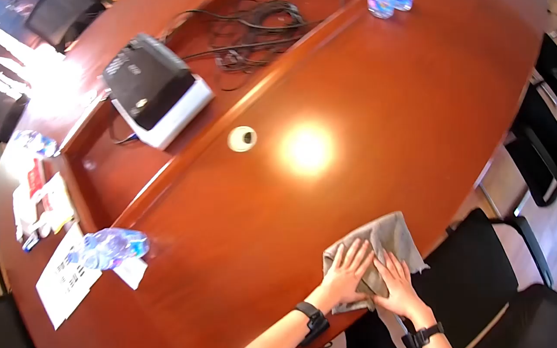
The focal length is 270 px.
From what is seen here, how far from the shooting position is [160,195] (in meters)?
0.642

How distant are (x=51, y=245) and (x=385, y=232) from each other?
3.370ft

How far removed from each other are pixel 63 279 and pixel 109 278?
24.5 centimetres

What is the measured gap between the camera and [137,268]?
594 mm

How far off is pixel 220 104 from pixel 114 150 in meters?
0.388

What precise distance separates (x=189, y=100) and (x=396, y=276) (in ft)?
2.116

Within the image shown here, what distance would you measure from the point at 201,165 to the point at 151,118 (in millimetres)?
173

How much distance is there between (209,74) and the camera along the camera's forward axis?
74.7 cm

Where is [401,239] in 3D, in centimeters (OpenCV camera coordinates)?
(26.3, 13.3, 51.3)

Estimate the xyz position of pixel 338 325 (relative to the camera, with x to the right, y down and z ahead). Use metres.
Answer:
(0.136, 0.319, 0.497)

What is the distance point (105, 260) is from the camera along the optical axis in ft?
1.726

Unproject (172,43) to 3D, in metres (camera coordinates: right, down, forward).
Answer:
(-0.352, -0.456, 0.793)

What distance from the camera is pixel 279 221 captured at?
0.584 meters

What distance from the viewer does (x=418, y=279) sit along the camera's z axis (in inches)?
31.82

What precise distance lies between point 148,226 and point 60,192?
0.402m

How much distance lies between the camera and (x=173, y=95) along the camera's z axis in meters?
0.582

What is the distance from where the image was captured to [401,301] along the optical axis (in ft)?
1.482

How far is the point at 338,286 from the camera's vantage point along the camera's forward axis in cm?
46.5
